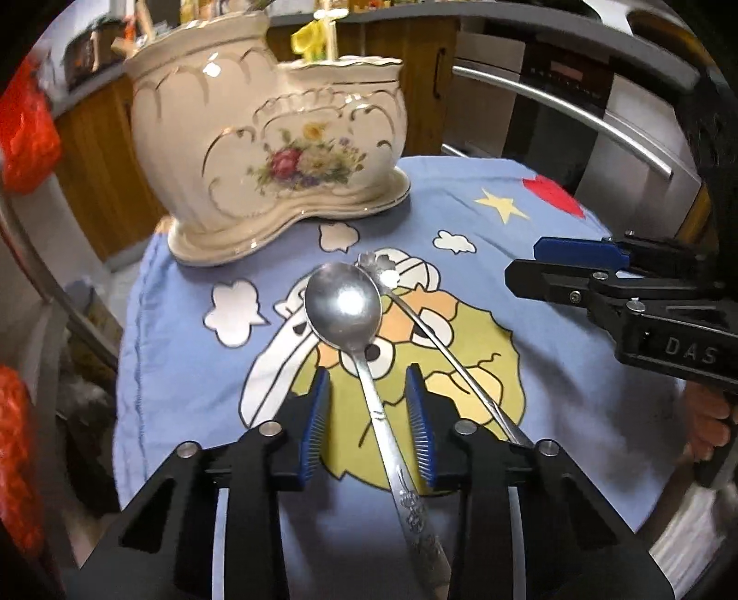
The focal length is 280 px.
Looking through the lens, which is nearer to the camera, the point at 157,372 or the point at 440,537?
the point at 440,537

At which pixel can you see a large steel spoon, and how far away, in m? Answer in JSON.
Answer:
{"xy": [343, 309], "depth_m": 0.144}

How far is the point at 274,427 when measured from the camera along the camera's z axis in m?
0.08

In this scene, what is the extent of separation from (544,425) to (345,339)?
0.11m

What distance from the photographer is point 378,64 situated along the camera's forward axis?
11.1 centimetres

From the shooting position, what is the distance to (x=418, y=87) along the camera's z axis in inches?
24.02

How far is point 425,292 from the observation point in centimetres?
16.5

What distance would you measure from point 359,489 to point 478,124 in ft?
2.25

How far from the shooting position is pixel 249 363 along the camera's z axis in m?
0.13

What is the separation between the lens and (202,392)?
0.387 feet

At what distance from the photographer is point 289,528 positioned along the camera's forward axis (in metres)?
0.08

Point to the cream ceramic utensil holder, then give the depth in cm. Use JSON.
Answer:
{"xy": [276, 138], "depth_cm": 12.2}

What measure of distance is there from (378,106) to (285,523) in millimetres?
206

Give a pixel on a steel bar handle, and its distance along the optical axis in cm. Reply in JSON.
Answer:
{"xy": [568, 107], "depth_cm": 28.3}

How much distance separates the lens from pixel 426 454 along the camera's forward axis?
2.94 inches

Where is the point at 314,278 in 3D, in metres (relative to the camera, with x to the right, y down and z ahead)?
(-0.030, -0.014, 0.153)

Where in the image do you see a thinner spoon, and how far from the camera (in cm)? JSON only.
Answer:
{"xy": [378, 265], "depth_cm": 17.2}

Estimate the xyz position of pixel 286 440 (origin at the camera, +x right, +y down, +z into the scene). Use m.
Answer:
(-0.025, 0.040, 0.075)

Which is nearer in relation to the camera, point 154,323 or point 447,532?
point 447,532

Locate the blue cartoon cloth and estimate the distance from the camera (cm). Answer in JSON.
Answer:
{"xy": [184, 369], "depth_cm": 12.4}

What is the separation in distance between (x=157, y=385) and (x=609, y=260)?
25.2cm

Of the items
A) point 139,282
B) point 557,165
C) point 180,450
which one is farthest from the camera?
point 557,165
